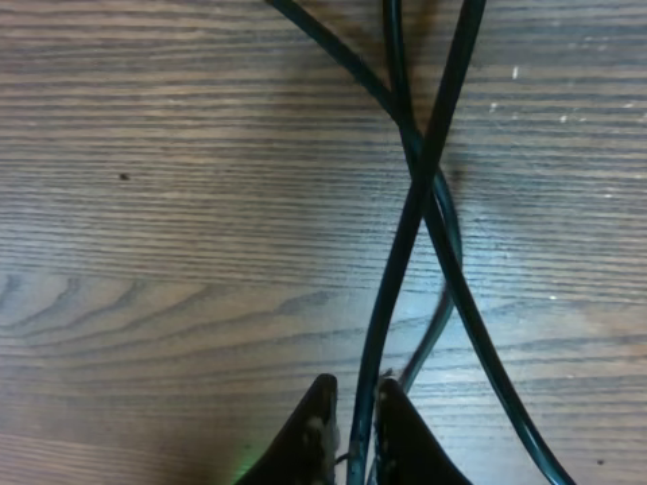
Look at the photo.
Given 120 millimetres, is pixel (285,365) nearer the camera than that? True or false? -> False.
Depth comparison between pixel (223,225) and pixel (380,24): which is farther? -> Pixel (223,225).
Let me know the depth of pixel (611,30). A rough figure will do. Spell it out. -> One hundred six millimetres.
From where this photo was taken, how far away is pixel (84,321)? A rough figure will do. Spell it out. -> Two hundred eleven millimetres.
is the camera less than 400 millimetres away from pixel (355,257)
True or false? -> True.
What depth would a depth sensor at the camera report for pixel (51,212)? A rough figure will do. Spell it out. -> One hundred eighty-one millimetres.
